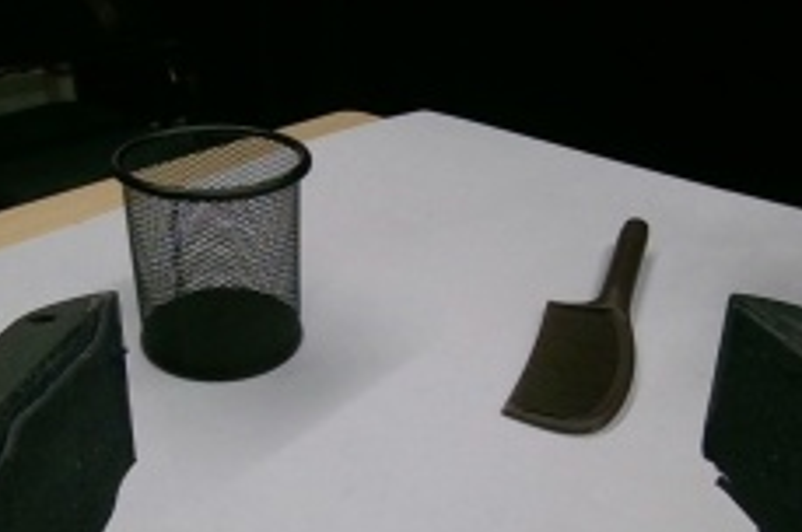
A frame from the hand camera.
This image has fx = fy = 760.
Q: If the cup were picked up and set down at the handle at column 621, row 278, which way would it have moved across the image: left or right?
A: right
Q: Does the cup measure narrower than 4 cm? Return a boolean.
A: false
